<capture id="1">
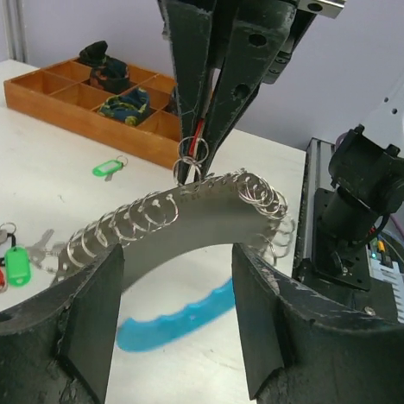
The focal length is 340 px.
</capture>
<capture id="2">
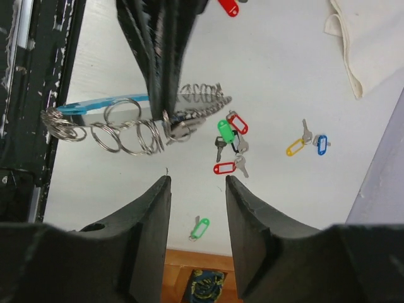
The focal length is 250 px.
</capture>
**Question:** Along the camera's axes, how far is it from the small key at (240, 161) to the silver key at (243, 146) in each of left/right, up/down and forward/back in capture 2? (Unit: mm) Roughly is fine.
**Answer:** right 4 millimetres / up 30 millimetres / back 10 millimetres

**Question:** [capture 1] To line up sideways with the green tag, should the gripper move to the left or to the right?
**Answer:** left

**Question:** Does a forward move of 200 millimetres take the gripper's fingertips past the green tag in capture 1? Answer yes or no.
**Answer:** yes

